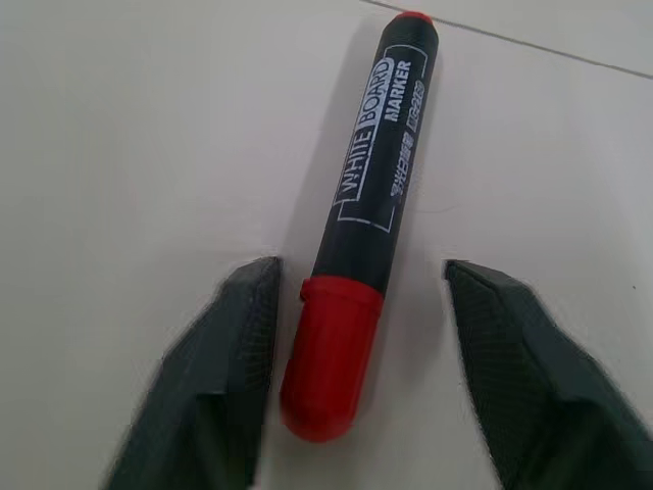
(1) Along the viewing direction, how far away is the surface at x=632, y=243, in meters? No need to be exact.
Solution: 0.12 meters
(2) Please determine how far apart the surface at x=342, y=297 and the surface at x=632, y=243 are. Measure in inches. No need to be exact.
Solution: 4 inches
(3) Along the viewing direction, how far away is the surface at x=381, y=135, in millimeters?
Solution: 106 millimeters
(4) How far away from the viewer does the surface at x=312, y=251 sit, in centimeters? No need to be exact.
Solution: 11 centimeters
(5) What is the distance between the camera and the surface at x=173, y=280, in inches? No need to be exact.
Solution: 4 inches
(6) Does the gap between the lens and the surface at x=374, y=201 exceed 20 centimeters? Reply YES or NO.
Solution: NO
